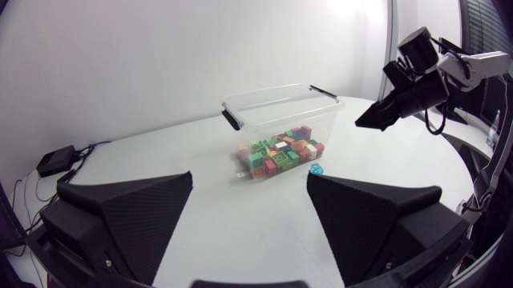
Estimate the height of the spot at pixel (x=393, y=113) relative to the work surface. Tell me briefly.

It's 235 millimetres up.

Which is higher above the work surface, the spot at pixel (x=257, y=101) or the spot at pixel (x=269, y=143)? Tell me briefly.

It's the spot at pixel (x=257, y=101).

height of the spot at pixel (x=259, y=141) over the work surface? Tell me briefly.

Its height is 130 millimetres.

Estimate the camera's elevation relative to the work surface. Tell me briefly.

The camera is at 338 millimetres.

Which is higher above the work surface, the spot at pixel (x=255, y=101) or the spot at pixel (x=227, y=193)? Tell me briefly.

It's the spot at pixel (x=255, y=101).

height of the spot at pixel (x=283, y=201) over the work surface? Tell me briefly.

It's 0 millimetres up.

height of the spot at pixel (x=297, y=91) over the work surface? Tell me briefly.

Its height is 159 millimetres.

